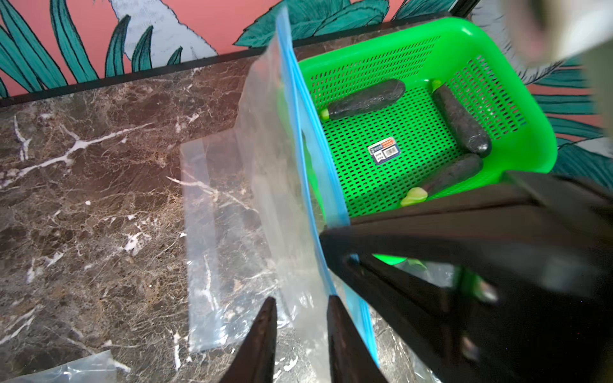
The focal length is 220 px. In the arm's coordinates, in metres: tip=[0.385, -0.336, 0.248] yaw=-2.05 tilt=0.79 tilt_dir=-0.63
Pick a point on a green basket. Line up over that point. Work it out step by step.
Green basket: at (381, 51)
Spot straight below the gripper: (277, 273)
Gap right in the picture: about 0.143 m
Gap up in the picture: about 0.297 m
Picture right, in the arm's axes = (cos(yaw), sin(yaw)) = (cos(-2.05), sin(-2.05)) = (-0.461, -0.887)
Picture up, in the arm's axes = (-sin(yaw), cos(yaw)) = (0.887, -0.461)
Move = gap right * picture right + gap up * picture up = 0.143 * (-0.461, -0.887) + 0.297 * (0.887, -0.461) = (0.198, -0.264) m
New position = tip + move = (0.385, -0.336) + (0.198, -0.264) = (0.583, -0.600) m
Length of the move = sqrt(0.198^2 + (-0.264)^2) = 0.330 m
Lined up already (within 0.02 m)? 0.330 >= 0.02, so no
